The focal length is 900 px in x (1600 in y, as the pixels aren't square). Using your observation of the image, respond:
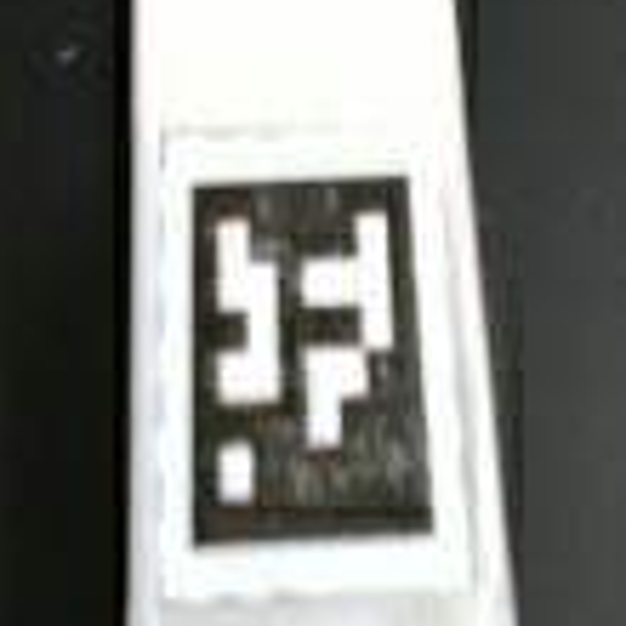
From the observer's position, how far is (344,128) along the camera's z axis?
0.235 feet

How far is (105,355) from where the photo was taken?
0.109 m

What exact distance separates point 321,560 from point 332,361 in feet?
0.037

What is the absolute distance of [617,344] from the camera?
112 millimetres

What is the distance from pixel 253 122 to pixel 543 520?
5.1cm

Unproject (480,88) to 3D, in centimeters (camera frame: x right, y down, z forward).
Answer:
(2.2, -1.7, 12.2)

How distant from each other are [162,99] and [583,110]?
0.226 ft

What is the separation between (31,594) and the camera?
3.93 inches

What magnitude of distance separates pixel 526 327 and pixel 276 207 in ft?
0.167

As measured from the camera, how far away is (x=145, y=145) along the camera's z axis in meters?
0.071

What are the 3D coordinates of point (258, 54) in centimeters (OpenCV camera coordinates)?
(-0.4, -1.2, 7.3)

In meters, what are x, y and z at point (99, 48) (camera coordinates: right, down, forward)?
(-0.029, -0.020, 0.121)

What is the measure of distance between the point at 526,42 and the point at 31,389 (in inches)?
2.75

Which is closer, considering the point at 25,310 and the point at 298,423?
the point at 298,423

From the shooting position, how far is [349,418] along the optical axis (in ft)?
0.243

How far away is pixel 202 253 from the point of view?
0.072m

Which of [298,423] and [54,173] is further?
[54,173]

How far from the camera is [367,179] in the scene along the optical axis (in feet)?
0.236

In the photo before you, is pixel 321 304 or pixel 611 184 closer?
pixel 321 304

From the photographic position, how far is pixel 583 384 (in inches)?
4.35

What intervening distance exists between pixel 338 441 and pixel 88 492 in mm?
42
